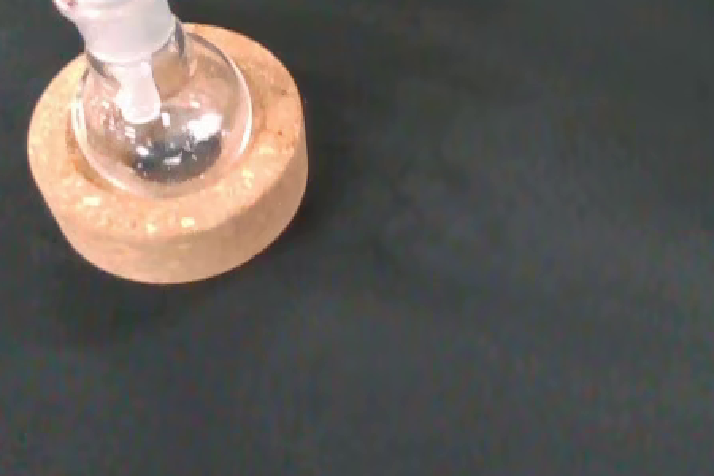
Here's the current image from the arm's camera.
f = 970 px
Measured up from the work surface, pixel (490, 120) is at 0 cm.
